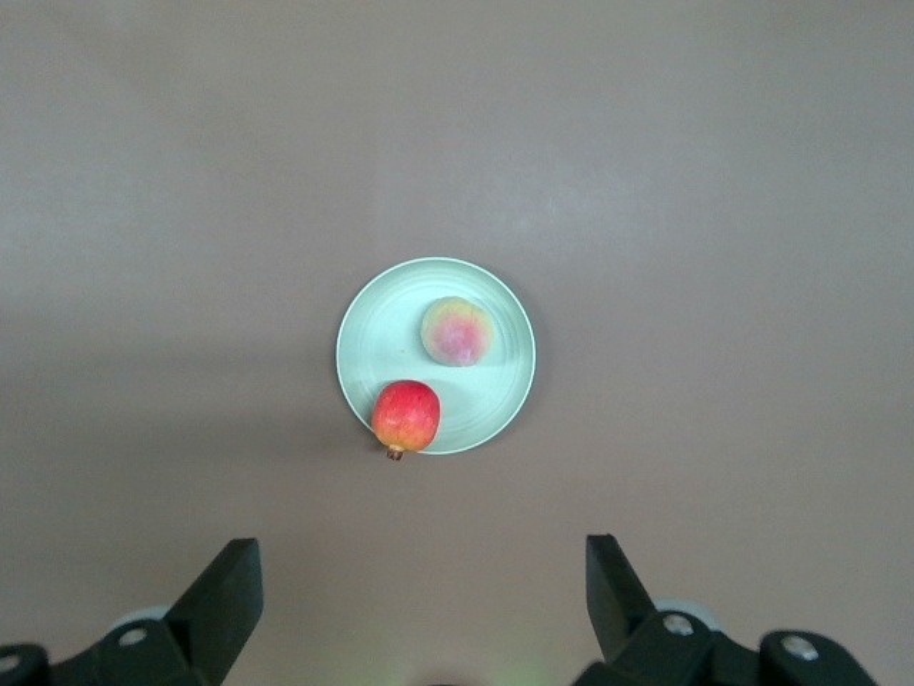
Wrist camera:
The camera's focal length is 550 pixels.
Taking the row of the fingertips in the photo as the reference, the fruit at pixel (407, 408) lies above it.
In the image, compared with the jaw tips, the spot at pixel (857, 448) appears higher.
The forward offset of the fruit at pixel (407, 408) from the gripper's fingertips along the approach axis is 426 mm.
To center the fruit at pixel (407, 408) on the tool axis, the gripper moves 42 mm left and 57 mm down.
